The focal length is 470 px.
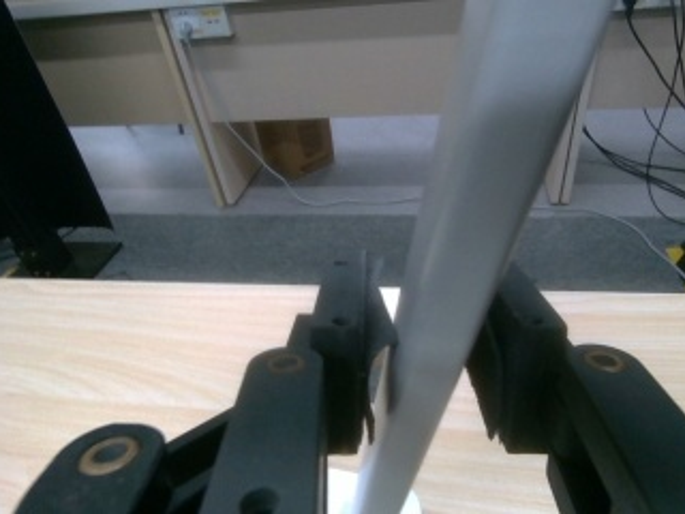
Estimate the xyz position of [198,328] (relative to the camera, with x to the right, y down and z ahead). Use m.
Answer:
(-0.111, 0.056, 0.368)

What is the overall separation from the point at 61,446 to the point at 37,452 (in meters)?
0.014

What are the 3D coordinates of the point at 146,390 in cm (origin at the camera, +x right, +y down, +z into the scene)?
(-13.3, 9.1, 32.6)

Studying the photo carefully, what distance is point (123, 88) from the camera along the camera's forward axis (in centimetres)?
153.2

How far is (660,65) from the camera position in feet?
3.875

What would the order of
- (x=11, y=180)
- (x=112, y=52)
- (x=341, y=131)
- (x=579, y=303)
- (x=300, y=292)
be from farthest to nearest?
1. (x=341, y=131)
2. (x=112, y=52)
3. (x=11, y=180)
4. (x=300, y=292)
5. (x=579, y=303)

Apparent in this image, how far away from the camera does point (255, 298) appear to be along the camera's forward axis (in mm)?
386

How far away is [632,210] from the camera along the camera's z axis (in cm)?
141.6

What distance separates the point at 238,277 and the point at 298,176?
24.20 inches

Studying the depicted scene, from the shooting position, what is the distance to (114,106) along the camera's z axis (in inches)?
62.29

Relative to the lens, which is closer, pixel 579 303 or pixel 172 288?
pixel 579 303

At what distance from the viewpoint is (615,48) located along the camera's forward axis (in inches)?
46.84

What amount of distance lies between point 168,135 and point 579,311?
2.394m

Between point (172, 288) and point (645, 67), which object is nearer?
point (172, 288)

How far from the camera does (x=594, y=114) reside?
1.922 meters

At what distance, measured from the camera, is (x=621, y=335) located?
12.00 inches

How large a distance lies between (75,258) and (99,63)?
620mm
